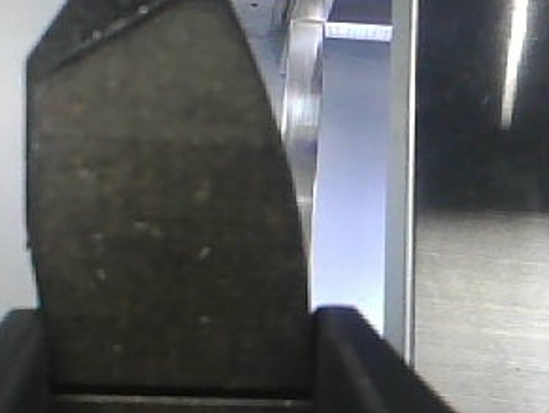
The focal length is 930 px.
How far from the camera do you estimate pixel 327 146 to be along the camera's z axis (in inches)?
43.74

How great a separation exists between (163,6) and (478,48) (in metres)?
0.249

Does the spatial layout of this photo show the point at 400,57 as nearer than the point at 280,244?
No

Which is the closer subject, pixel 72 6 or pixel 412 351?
pixel 72 6

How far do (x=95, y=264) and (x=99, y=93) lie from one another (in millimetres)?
21

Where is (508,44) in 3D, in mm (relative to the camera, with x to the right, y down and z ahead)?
(85, -59, 347)

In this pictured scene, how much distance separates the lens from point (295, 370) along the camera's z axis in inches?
4.79

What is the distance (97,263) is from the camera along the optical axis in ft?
0.377

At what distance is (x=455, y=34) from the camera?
0.345 meters

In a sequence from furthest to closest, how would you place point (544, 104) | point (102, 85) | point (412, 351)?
point (544, 104), point (412, 351), point (102, 85)

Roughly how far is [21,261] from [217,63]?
101.9cm

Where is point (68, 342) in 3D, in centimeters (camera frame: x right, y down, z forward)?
(-2.6, 1.7, 11.6)

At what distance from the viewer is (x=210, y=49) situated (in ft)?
0.379

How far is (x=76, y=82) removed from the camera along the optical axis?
113 millimetres

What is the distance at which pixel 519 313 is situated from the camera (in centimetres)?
32.5

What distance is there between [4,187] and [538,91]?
864 mm

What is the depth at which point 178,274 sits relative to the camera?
0.117 m

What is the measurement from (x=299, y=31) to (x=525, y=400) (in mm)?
724

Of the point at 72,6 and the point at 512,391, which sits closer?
the point at 72,6

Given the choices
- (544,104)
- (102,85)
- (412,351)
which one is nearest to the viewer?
(102,85)

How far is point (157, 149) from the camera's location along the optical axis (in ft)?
0.378

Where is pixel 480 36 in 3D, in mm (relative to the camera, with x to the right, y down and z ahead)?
(74, -62, 346)
